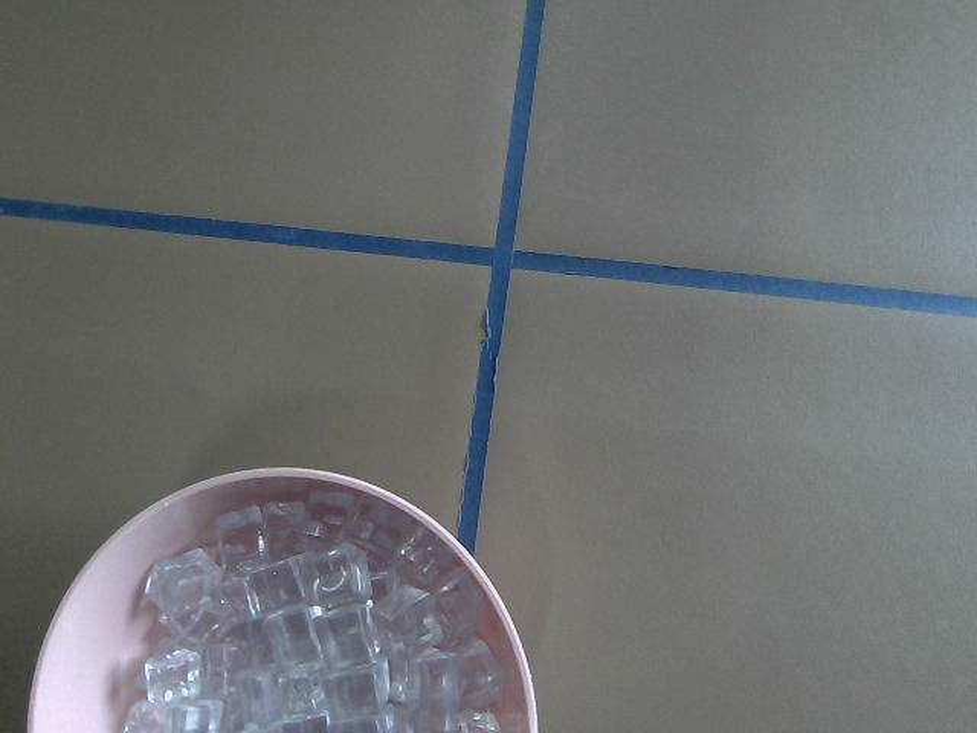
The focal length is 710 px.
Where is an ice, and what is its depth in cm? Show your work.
Location: (171, 672)
Edges: (145, 675), (199, 675)
Apparent span = 199 − 145 = 54 px
Actual span ≈ 2.3 cm
Depth = focal length × actual span ÷ apparent span = 710 × 2.3 ÷ 54 = 30.2 cm
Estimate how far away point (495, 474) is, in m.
0.37
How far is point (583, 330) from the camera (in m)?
0.38
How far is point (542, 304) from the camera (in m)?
0.38
